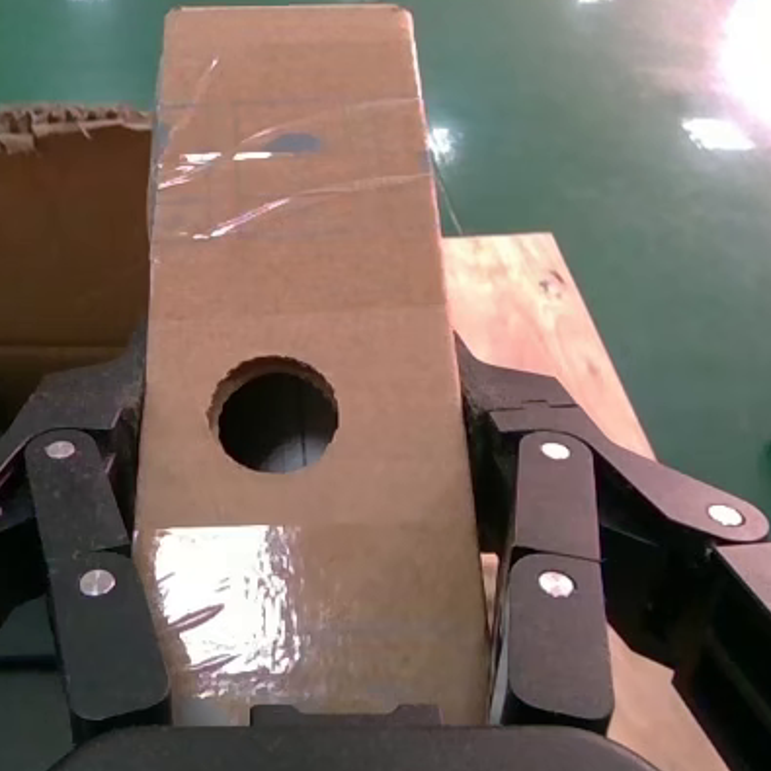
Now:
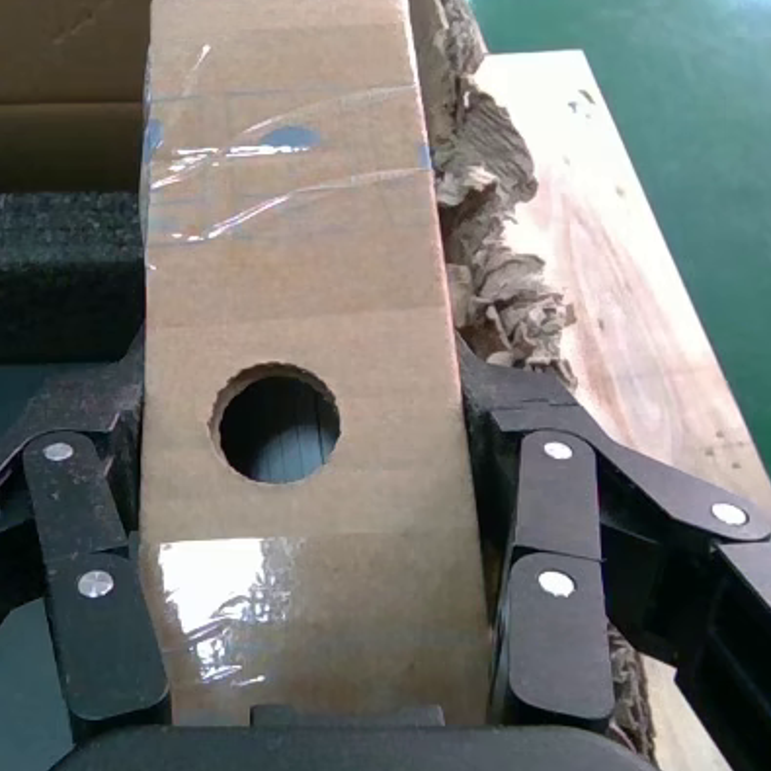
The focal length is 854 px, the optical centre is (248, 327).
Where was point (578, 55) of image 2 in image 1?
[548, 238]
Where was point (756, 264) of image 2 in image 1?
[727, 434]
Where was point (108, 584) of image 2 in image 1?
on the gripper
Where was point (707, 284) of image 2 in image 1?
[682, 454]
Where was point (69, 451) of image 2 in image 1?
on the gripper
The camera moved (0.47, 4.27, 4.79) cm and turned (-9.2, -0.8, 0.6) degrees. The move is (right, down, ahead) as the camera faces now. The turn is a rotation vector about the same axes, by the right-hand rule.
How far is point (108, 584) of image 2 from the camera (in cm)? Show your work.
Same point in image 1: it moves with the camera, so can't triangulate
Estimated depth: about 9.1 cm
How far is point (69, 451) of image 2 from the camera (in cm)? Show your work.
Same point in image 1: it moves with the camera, so can't triangulate
Estimated depth: about 11.4 cm
